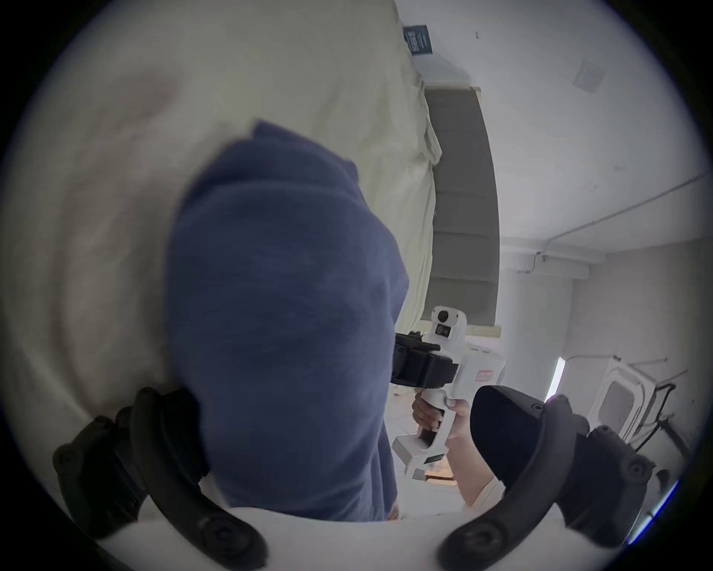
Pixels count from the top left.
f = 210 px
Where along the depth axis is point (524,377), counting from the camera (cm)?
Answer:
Somewhere near 378.7 cm.
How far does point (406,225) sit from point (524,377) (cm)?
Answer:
576.7 cm
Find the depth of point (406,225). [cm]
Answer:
Roughly 40.3 cm.
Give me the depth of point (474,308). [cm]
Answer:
Approximately 67.3 cm.
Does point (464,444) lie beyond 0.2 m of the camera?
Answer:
yes
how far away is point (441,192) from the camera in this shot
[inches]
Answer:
About 27.4 in.
